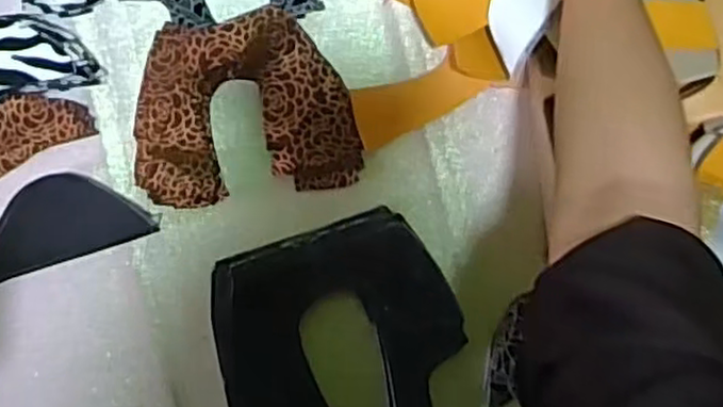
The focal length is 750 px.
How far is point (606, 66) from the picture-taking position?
1.521ft

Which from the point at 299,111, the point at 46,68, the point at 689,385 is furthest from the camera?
the point at 299,111

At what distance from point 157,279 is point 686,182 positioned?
405 millimetres

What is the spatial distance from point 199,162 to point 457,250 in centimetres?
22.7

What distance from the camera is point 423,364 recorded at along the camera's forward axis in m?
0.620

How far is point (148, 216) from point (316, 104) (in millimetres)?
162

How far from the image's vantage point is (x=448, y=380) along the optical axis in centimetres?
63.9

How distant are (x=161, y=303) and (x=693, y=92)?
0.441m

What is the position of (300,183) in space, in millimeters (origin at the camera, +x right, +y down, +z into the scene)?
(-50, -16, 613)

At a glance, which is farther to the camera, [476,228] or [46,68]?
[476,228]

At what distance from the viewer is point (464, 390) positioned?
0.631 meters

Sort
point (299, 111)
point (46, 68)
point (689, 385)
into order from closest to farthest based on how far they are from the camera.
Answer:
point (689, 385)
point (46, 68)
point (299, 111)

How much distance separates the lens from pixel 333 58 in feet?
2.069

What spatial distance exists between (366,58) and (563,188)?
0.245 m

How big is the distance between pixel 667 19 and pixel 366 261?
29.5cm

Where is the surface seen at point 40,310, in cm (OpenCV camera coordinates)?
(-26.7, 9.0, 60.8)

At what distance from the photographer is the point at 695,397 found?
0.335 metres

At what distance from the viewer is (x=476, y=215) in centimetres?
64.3

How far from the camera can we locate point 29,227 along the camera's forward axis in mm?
587

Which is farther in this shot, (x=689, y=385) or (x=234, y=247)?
(x=234, y=247)

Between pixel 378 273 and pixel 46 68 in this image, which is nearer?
pixel 46 68

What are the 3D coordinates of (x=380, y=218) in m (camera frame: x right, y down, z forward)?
(0.015, 0.012, 0.613)

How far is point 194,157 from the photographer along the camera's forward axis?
583 mm
